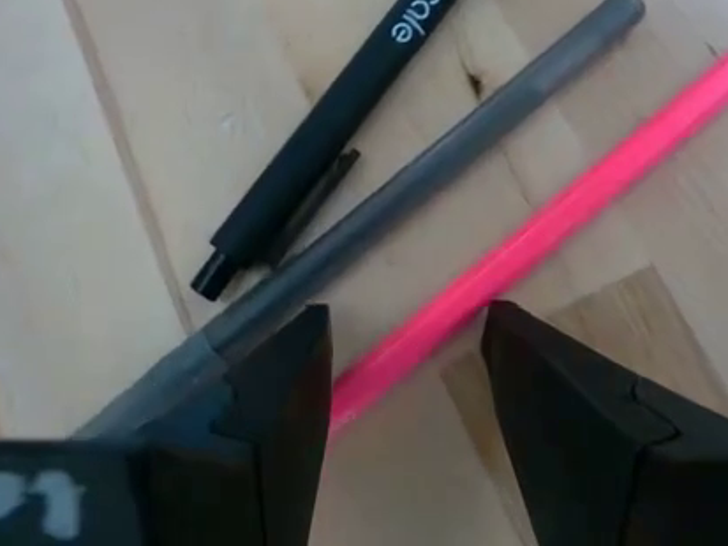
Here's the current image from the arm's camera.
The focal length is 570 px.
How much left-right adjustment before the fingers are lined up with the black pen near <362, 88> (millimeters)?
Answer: Left 11 mm
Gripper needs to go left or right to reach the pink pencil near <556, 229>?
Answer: Right
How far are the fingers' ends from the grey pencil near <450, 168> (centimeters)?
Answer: 3.4 cm
